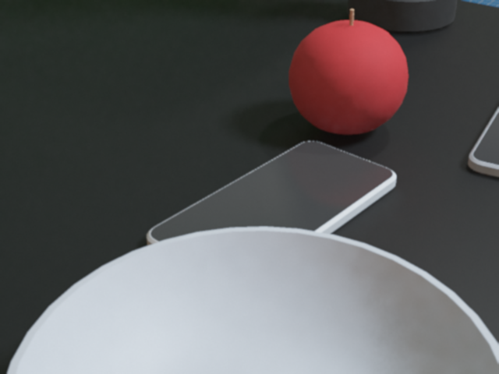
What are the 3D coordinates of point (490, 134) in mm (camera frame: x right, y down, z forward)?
(158, -34, 482)

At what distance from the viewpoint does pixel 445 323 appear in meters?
0.288

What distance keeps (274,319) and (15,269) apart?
14.2 cm

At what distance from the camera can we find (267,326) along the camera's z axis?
1.058 ft

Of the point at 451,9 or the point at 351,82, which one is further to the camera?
the point at 451,9

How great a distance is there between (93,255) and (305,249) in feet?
0.401

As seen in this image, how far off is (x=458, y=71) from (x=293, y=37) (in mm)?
154

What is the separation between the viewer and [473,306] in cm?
34.9

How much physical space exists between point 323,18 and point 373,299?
0.452 m

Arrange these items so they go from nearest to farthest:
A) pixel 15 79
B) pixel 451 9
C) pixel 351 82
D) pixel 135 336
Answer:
pixel 135 336, pixel 351 82, pixel 15 79, pixel 451 9

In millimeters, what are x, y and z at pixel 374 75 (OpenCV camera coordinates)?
(77, -69, 456)

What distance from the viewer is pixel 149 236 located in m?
0.387

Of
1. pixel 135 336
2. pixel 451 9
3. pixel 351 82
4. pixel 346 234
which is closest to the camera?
pixel 135 336

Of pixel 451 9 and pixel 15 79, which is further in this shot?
pixel 451 9

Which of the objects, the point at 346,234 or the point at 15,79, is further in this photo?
the point at 15,79

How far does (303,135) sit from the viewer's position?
0.501m

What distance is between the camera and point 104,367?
0.293 meters

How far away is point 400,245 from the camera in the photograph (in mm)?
392

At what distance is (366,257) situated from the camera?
317 millimetres

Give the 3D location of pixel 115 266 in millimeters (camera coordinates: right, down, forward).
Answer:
(-56, 33, 309)

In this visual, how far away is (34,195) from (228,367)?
188 mm

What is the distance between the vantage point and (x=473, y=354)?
0.891ft

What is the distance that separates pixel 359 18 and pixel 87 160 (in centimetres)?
32.5
